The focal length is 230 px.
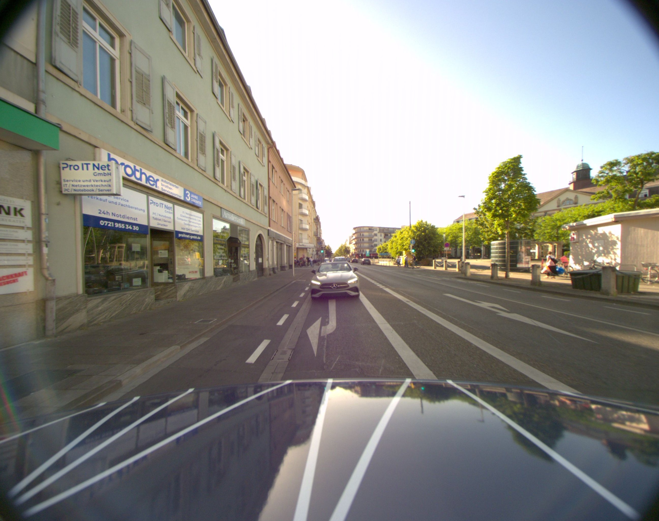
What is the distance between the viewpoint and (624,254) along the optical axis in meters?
14.9

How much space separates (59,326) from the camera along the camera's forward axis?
434 centimetres

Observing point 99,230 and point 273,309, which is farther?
point 273,309

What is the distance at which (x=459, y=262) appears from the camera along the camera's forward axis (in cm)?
2214

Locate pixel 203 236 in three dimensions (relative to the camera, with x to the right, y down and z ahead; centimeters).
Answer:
(-517, -107, 936)

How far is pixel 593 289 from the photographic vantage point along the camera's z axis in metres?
9.15

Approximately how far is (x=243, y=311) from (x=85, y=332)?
324 centimetres

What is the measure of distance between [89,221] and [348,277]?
7.21 m

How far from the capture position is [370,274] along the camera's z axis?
18777 mm

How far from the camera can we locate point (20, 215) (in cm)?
382

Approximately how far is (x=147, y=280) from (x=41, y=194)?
3.90 m

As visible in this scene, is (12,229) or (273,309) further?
(273,309)

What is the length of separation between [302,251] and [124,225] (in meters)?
44.5

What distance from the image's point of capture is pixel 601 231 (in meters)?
16.5

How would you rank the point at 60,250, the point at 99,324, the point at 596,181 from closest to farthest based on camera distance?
the point at 60,250, the point at 99,324, the point at 596,181

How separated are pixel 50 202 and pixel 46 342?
8.27ft

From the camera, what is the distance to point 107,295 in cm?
553

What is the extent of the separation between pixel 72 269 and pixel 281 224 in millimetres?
20046

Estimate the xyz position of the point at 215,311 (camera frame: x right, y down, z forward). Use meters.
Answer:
(-3.41, 1.44, 6.87)

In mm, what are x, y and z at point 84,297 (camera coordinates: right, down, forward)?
(-5393, 750, 5071)

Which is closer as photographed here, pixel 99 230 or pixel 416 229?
pixel 99 230

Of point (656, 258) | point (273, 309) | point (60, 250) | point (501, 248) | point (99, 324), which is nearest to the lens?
point (60, 250)

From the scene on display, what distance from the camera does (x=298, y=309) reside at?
776 centimetres
